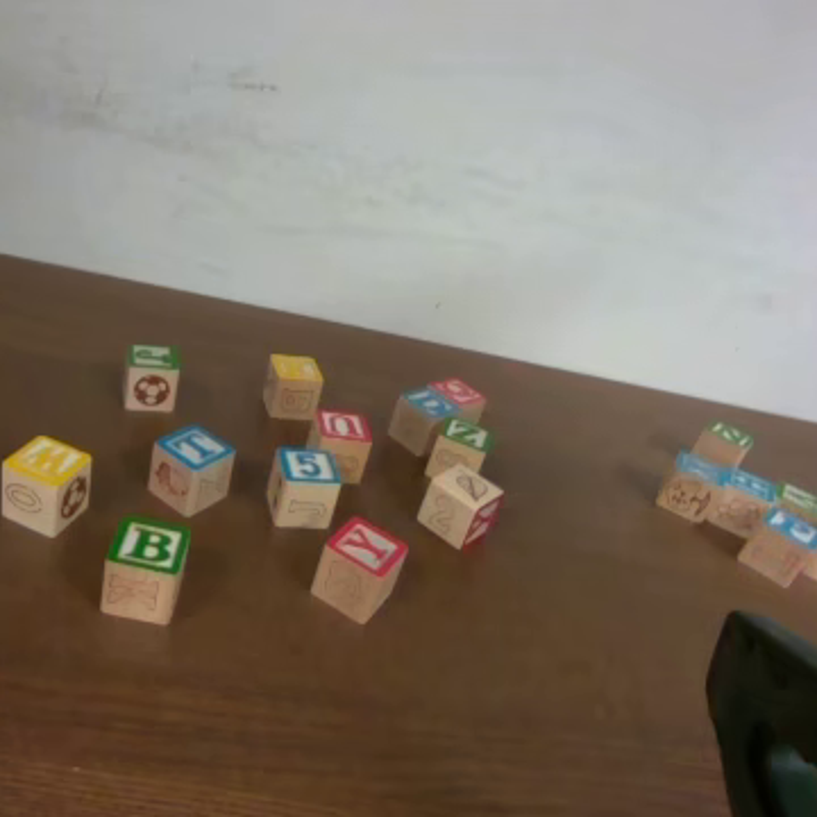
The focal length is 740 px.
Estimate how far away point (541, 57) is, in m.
0.529
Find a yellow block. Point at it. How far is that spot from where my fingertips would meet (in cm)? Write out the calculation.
Where the fingertips would meet: at (293, 671), depth ≈ 9.5 cm
Yellow block: at (51, 461), depth ≈ 34.2 cm
Forward = object depth - fingertip depth = 34.2 - 9.5 = 24.7 cm
Right of the fingertips ≈ -11.5 cm
Down from the fingertips ≈ -1.0 cm
Straight-line distance = √(forward² + right² + down²) = √(24.7² + (-11.5)² + (-1.0)²) = 27.3 cm
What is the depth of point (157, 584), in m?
0.302
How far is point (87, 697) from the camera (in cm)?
27.6
